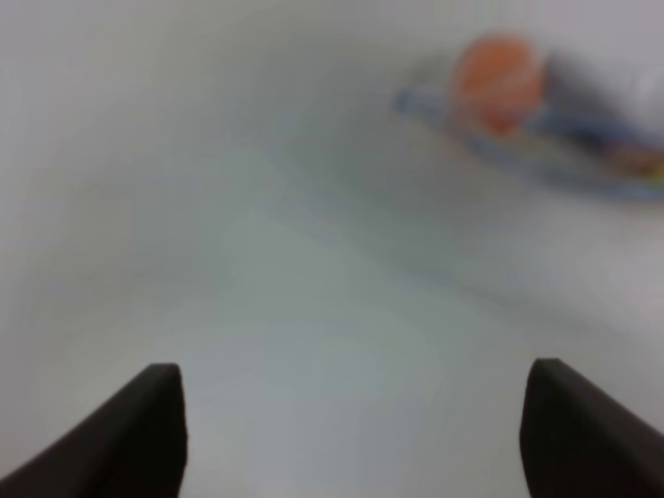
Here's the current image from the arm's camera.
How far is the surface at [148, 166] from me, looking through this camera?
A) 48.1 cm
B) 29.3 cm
A)
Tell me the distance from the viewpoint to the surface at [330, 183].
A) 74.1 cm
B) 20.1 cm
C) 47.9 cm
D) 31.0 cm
C)
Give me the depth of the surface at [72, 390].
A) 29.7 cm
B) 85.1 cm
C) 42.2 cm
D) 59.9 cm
C)
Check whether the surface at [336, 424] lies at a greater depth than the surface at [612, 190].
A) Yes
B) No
B)
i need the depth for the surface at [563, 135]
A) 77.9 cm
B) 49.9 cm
B)
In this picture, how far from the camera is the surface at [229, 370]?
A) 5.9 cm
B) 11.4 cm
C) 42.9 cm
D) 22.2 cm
C)
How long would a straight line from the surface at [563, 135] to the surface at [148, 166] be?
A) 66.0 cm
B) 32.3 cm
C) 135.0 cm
B)
